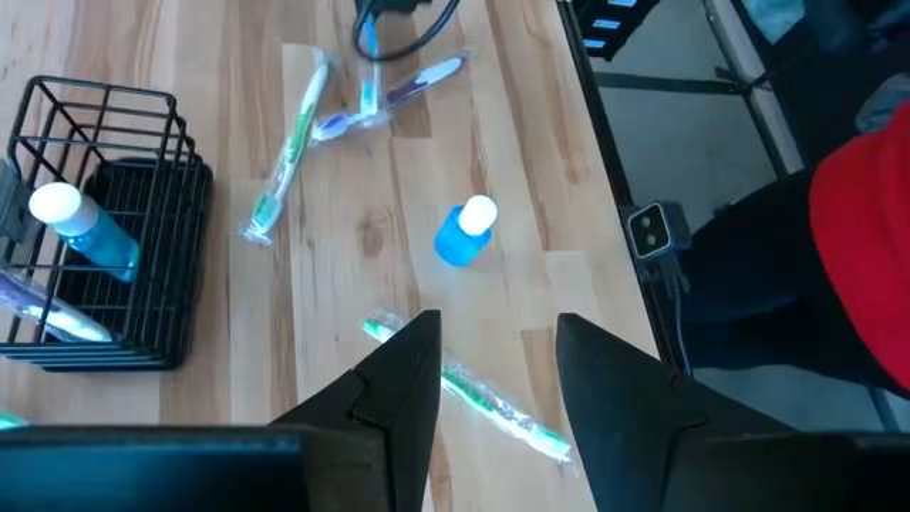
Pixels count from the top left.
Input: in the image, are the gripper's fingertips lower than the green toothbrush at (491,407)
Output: No.
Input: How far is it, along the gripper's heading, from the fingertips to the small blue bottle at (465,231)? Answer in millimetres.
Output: Around 223 mm forward.
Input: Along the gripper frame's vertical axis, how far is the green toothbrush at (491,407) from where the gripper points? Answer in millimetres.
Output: The up/down move of the end effector in its own frame that lines it up with the green toothbrush at (491,407) is 173 mm down.
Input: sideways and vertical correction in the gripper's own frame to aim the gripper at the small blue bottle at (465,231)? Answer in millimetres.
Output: Move the gripper 5 mm left and 38 mm down.
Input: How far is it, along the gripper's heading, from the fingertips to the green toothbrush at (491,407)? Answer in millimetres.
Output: Around 200 mm forward.
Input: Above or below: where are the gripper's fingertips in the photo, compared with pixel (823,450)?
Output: In the photo, the gripper's fingertips are above pixel (823,450).
